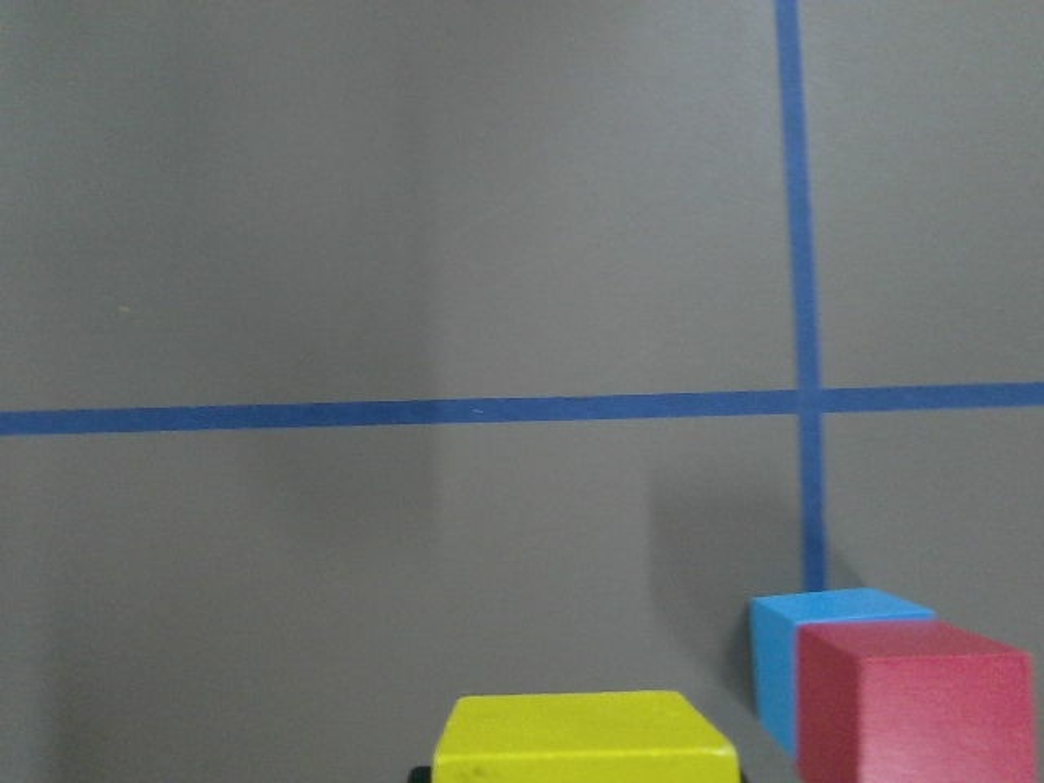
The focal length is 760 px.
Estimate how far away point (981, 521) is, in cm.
31.2
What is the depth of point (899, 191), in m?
0.321
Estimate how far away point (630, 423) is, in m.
0.314
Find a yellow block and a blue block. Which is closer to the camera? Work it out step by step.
Yellow block: at (643, 734), depth ≈ 13.6 cm
Blue block: at (777, 615), depth ≈ 28.4 cm
Compare the depths: 13.6 < 28.4
Closer: yellow block
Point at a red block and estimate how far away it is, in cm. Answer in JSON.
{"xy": [922, 700], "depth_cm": 21.8}
